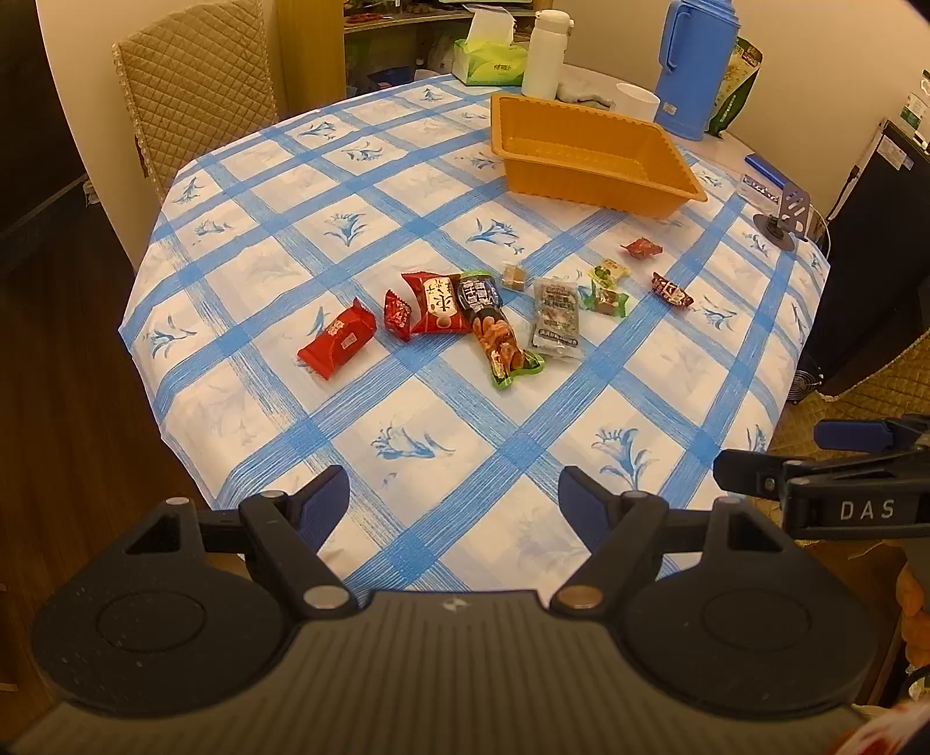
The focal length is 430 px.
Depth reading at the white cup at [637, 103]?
23.1 inches.
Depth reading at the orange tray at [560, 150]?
22.8 inches.
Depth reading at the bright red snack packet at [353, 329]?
13.2 inches.
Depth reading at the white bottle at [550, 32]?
23.1 inches.
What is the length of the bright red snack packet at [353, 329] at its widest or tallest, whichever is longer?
2.6 inches.
